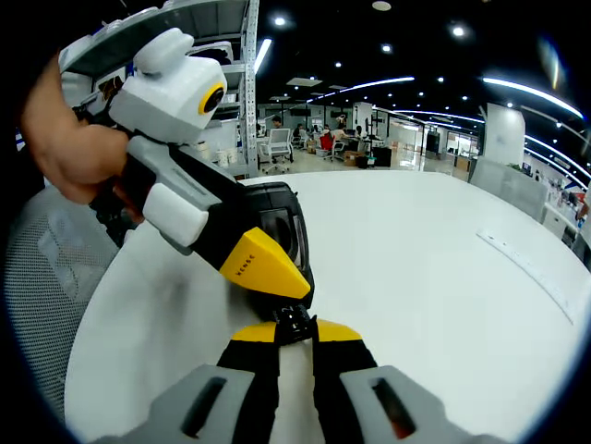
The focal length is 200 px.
Query: Need to know the nearer one: pixel [420, 92] or pixel [439, 157].
[a] pixel [439, 157]
[b] pixel [420, 92]
Result: [b] pixel [420, 92]
Query: From where this photo was taken, how far away is pixel [273, 102]?
[a] 5.15 m
[b] 2.06 m
[c] 3.26 m
[d] 1.30 m
Result: [a] 5.15 m
Query: Give me the direct distance from pixel [142, 278] to pixel [420, 92].
[a] 11.40 m
[b] 6.28 m
[c] 3.46 m
[d] 20.70 m
Result: [b] 6.28 m
Query: Guess how far pixel [419, 147] is from the lens.
[a] 1.91 m
[b] 4.94 m
[c] 3.07 m
[d] 1.19 m
Result: [b] 4.94 m
